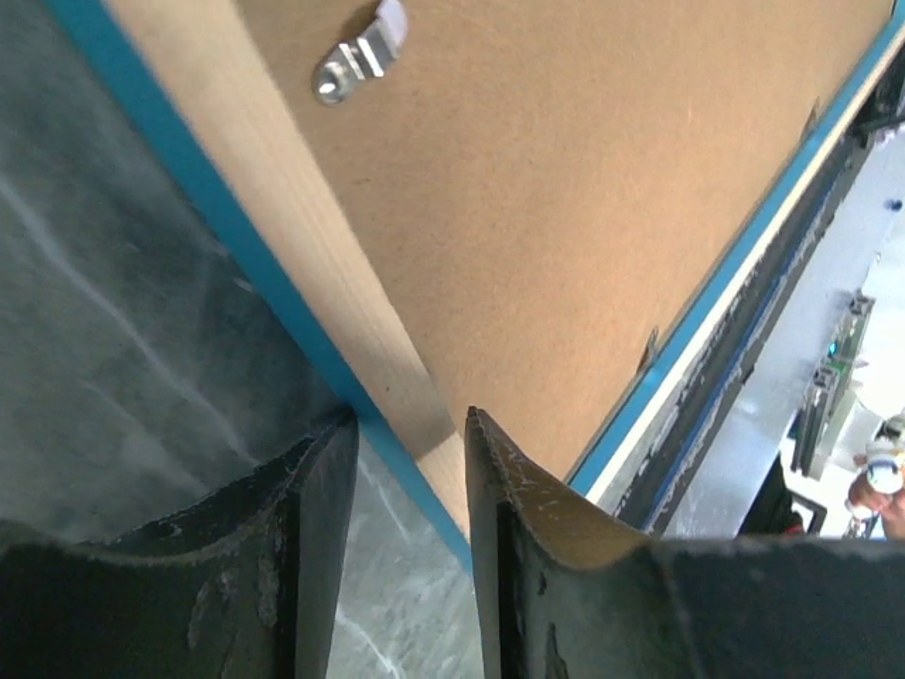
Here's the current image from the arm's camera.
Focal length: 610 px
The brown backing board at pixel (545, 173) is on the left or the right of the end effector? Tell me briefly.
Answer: Hmm, right.
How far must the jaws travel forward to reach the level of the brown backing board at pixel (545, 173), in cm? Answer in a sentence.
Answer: It's 5.8 centimetres.
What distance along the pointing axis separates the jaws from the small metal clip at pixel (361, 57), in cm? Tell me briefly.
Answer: 2.8 centimetres from the fingertips.
